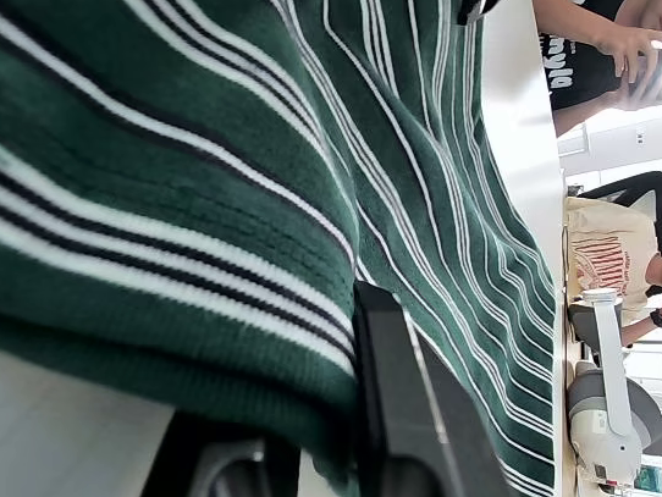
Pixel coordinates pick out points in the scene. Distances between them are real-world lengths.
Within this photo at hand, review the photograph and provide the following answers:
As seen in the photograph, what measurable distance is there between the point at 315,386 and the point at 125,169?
0.164ft

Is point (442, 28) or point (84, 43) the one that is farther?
point (442, 28)

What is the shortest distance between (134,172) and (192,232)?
16 millimetres

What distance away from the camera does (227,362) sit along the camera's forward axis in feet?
0.192

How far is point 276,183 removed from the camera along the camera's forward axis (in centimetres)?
6.9

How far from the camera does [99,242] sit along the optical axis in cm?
6.2

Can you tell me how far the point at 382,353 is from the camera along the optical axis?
0.201ft

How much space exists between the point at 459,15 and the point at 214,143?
0.179 metres

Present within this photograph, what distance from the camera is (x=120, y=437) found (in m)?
0.063

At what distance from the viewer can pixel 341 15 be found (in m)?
0.126

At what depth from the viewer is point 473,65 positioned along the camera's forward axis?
0.727 ft

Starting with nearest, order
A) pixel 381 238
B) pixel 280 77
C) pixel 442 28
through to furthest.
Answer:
pixel 280 77 < pixel 381 238 < pixel 442 28

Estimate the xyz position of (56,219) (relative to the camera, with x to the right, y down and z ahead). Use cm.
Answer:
(-4.5, -0.5, 6.1)

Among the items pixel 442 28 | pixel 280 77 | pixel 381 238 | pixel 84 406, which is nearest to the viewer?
pixel 84 406

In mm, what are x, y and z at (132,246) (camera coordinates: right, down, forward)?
(-33, 0, 62)

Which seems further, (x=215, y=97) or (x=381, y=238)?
(x=381, y=238)

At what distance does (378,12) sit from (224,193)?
0.113 metres

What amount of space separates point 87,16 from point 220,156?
0.032 m

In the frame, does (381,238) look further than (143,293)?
Yes

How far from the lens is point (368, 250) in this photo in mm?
127

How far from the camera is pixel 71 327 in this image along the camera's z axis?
0.197 feet

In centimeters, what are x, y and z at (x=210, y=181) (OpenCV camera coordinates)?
(-2.1, -1.2, 6.5)

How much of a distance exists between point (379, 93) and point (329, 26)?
0.094ft
